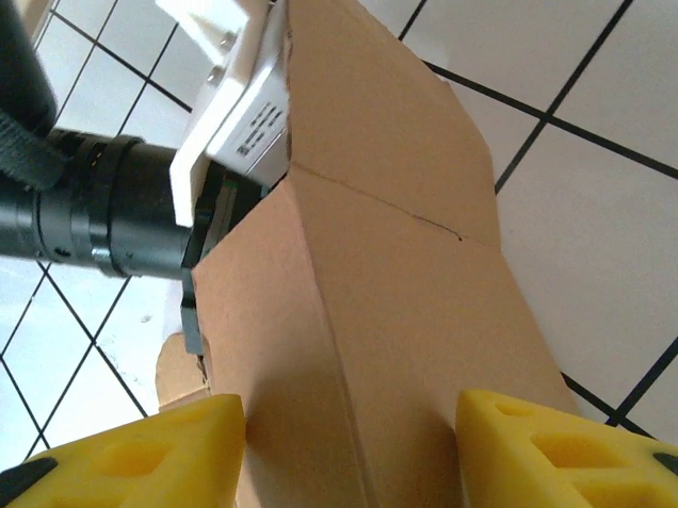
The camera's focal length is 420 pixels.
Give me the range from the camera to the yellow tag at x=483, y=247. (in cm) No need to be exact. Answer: not found
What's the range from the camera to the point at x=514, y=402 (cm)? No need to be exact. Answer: 8
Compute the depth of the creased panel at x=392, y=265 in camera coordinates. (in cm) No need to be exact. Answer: 11
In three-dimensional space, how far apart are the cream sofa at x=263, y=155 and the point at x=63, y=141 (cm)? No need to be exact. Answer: cream sofa not found
